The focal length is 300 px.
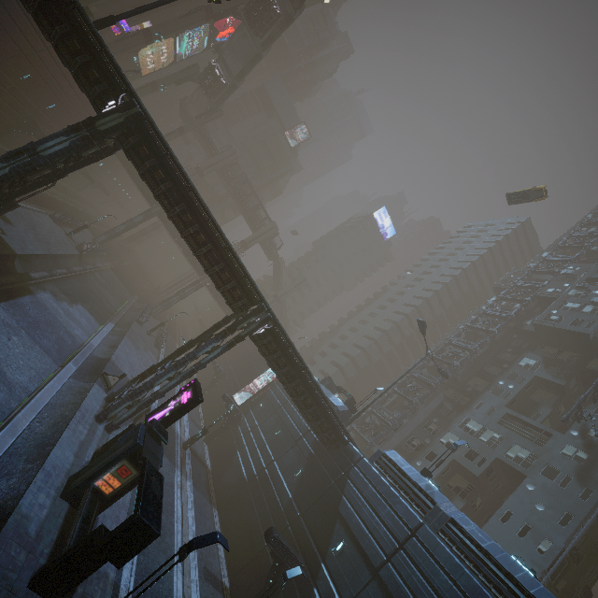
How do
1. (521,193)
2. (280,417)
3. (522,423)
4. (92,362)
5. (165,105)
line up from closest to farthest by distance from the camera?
(92,362)
(280,417)
(522,423)
(521,193)
(165,105)

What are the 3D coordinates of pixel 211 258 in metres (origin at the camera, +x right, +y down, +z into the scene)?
(-5.36, -2.49, 18.33)

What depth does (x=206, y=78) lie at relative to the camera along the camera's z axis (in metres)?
49.4

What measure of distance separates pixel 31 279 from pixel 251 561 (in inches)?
997

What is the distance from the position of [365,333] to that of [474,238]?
40301mm

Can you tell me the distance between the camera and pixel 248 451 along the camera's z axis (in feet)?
95.9

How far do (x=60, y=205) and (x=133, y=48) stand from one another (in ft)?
75.1

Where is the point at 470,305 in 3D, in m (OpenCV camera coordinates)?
(39.57, 1.40, 69.00)

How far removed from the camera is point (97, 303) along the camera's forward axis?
112 feet

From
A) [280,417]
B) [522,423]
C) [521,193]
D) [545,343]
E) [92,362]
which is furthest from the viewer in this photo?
[545,343]

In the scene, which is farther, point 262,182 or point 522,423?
point 262,182

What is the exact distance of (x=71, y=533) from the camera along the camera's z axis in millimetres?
10508

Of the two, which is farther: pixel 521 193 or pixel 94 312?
pixel 521 193

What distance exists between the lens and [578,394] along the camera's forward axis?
35.7 m

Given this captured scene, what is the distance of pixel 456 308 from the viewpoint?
6869cm

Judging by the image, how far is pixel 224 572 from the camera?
65.3 feet

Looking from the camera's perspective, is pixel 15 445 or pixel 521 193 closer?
pixel 15 445

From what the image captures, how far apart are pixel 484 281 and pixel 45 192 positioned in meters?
82.7

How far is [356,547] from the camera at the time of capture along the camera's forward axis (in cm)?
1773

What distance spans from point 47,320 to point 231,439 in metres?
20.2

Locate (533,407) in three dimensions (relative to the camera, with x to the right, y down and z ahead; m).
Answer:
(27.59, 12.83, 35.25)

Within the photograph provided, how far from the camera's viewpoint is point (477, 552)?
49.5 ft

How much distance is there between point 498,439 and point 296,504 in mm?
24451
